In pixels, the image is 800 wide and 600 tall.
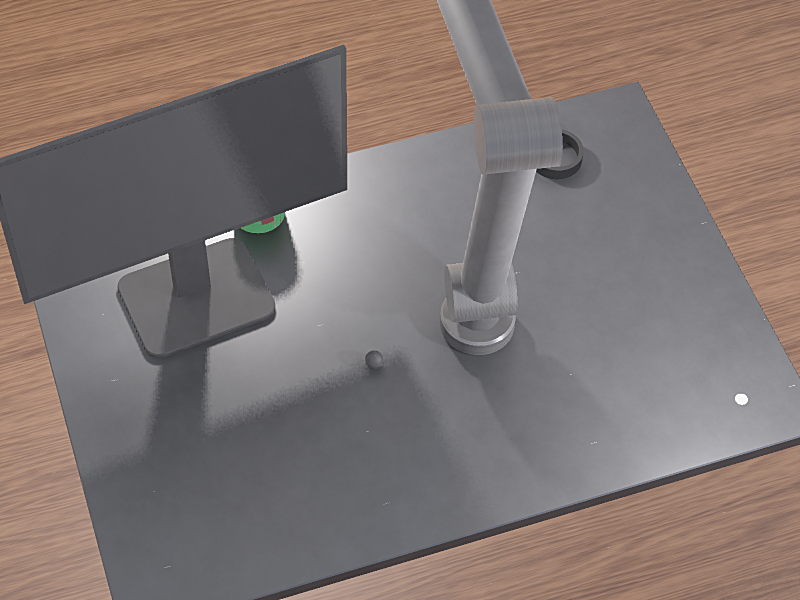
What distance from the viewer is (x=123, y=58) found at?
424.8cm

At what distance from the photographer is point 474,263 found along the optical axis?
2.53 m

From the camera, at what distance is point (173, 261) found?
2.69 metres

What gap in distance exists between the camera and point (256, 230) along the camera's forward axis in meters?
2.85

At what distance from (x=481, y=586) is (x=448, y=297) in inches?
38.15

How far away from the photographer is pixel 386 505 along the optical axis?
2.58m

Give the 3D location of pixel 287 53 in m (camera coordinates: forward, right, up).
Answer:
(4.267, -0.276, 0.605)

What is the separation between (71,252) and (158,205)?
0.14 metres

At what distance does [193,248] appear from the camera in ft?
8.82

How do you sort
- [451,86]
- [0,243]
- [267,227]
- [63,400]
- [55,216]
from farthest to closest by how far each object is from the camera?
[451,86] → [0,243] → [267,227] → [63,400] → [55,216]

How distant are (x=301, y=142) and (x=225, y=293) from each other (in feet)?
1.07

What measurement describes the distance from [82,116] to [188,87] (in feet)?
0.86

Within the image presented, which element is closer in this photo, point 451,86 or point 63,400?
point 63,400

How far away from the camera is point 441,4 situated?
2.38 m

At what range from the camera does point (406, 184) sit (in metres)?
2.92

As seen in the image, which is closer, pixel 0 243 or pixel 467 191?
pixel 467 191

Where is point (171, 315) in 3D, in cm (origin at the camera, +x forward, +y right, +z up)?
(275.4, -36.2, -2.5)

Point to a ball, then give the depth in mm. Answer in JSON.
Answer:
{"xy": [374, 359], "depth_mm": 2694}
